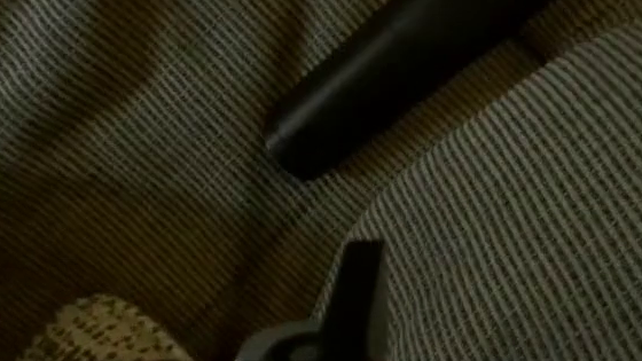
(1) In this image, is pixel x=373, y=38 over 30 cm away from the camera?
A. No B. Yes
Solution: B
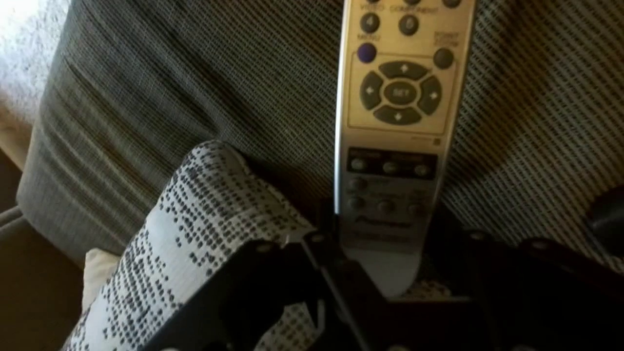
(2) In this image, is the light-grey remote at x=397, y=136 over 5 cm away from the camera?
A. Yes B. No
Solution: A
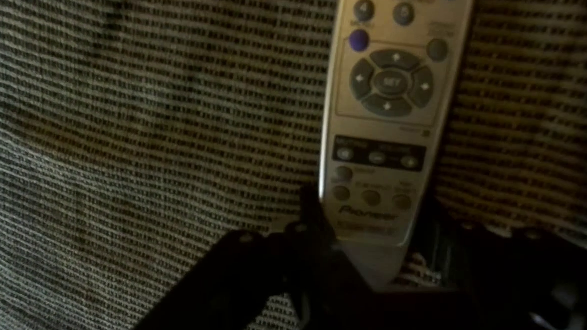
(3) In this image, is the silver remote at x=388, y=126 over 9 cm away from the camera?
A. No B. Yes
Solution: B
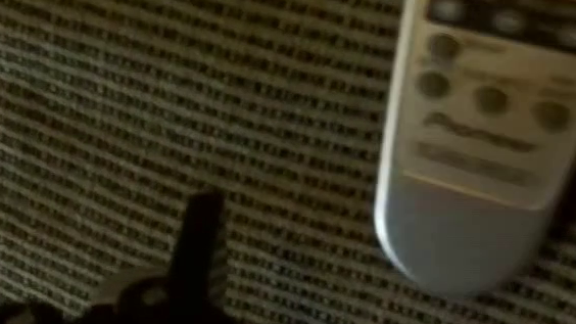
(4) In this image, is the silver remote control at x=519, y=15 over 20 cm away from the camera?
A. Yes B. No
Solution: B
